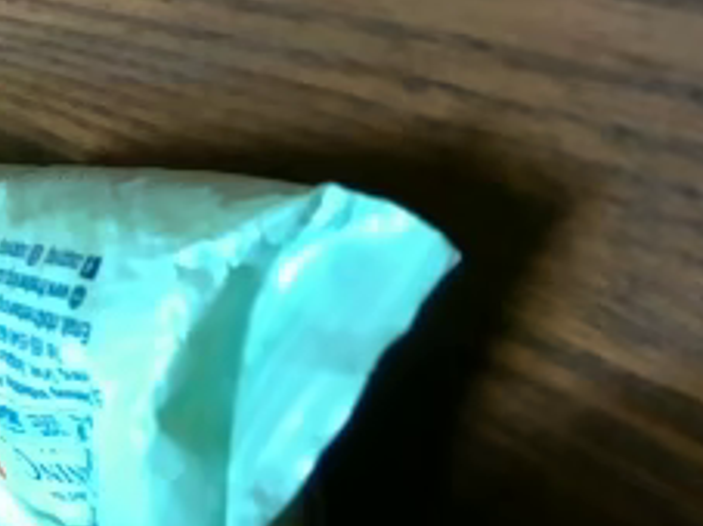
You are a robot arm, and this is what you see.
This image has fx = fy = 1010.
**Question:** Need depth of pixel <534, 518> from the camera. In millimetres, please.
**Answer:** 79 mm, roughly.

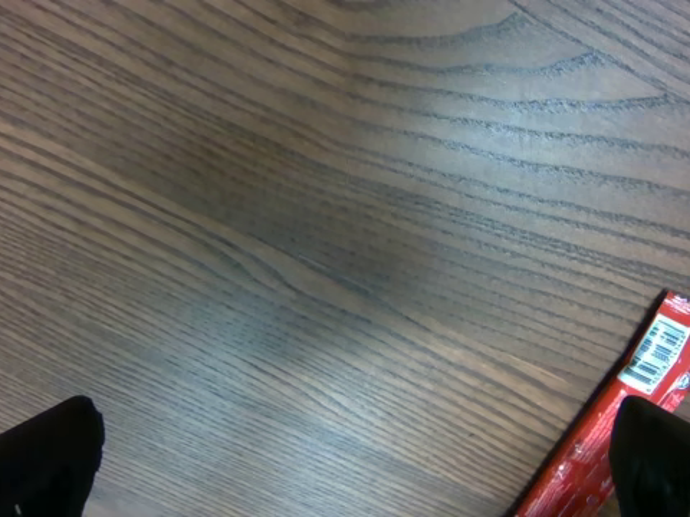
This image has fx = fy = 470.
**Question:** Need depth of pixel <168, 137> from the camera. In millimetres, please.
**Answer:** 188 mm, roughly.

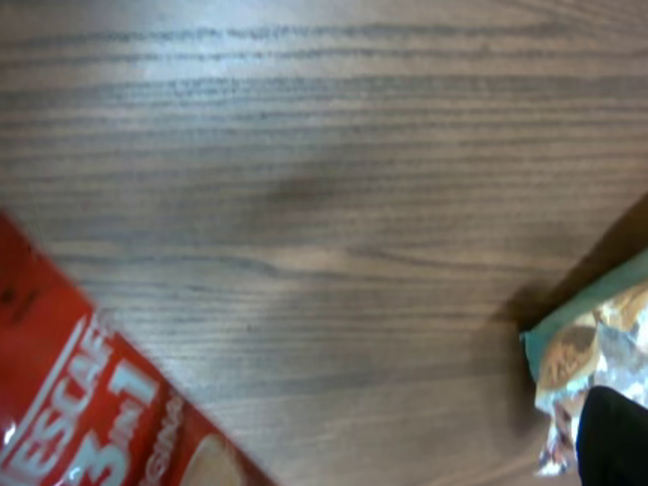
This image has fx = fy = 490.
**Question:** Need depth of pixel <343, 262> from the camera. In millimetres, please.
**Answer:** 237 mm, roughly.

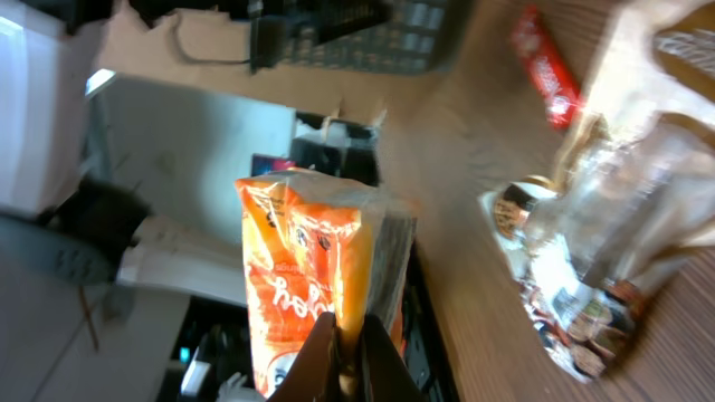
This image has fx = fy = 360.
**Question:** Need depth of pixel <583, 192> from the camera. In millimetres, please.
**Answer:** 220 mm, roughly.

